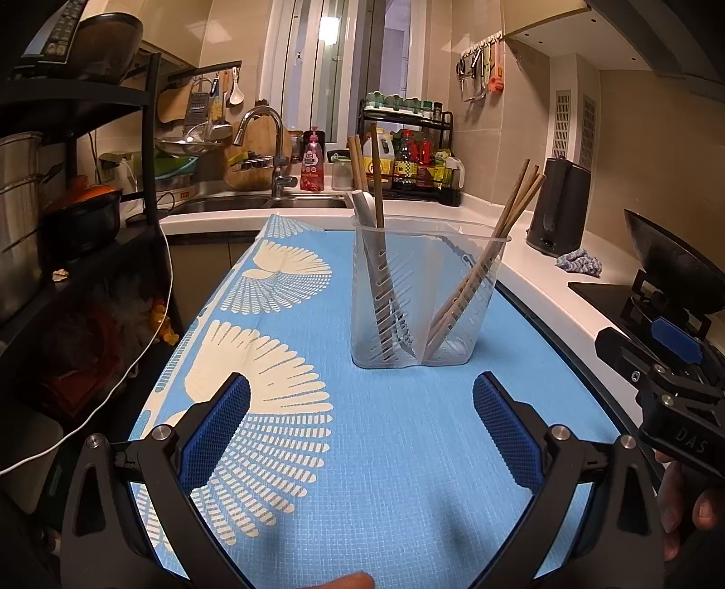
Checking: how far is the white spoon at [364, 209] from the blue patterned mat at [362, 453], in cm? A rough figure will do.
20 cm
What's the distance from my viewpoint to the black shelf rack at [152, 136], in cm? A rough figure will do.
48 cm
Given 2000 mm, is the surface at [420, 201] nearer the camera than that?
yes
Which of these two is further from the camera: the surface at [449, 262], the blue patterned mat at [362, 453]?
the surface at [449, 262]
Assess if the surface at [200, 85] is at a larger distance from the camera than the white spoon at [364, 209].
yes
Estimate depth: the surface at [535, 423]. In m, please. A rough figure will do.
0.07 m
